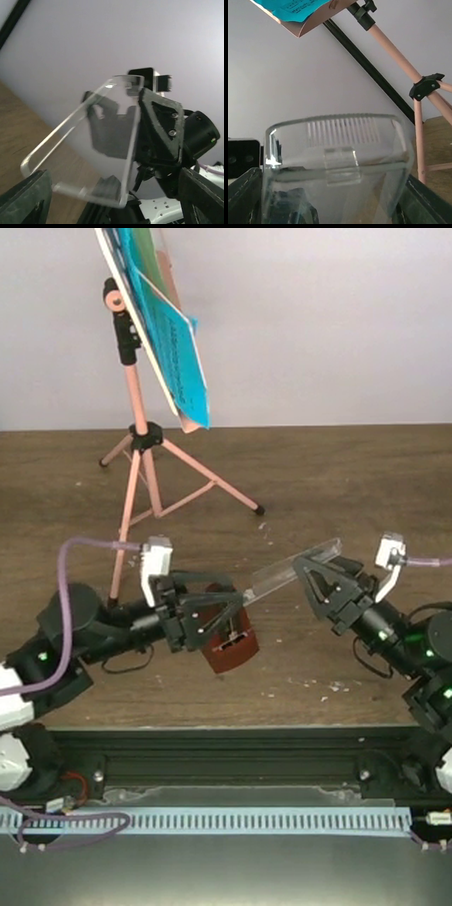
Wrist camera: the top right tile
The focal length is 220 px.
Comparing how far point <347, 105> and point <298, 155> are from the camera, the nearer is point <298, 155>.
Given point <392, 6> and the cover near <336, 165>, the farther one from the lens is point <392, 6>.
The z-distance from the camera to point <280, 196> is 3 inches.
Of point <307, 44> and point <233, 88>, the one nearer the lens is point <233, 88>.
From the viewpoint of this photo, point <251, 119> is 29 inches away.
Between point <392, 6> and the cover near <336, 165>, the distance is 29 inches.
The distance of point <347, 105> from point <233, 88> is about 17 inches.
The 3D distance between point <251, 119> and point <307, 44> comes to 15 inches.
